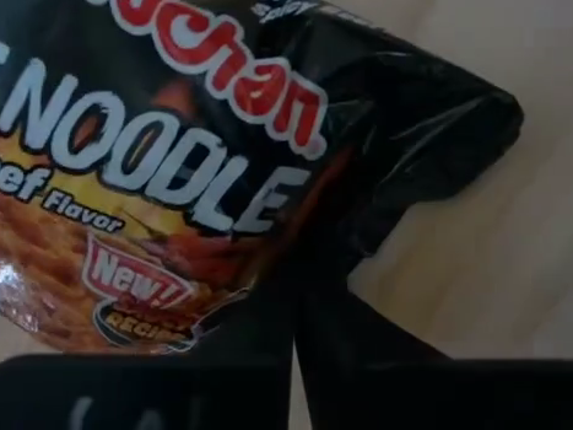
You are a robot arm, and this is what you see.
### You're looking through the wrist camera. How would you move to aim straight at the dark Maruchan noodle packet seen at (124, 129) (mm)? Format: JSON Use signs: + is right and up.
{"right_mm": -36, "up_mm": 44}

